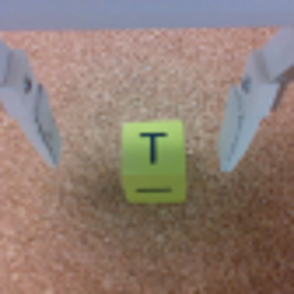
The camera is 20.0 centimetres above the table.
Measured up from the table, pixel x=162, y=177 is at 3.1 centimetres.
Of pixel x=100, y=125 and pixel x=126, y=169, pixel x=100, y=125 is lower.
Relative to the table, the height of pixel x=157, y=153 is 3.5 centimetres.
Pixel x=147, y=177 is 3.1 centimetres above the table.
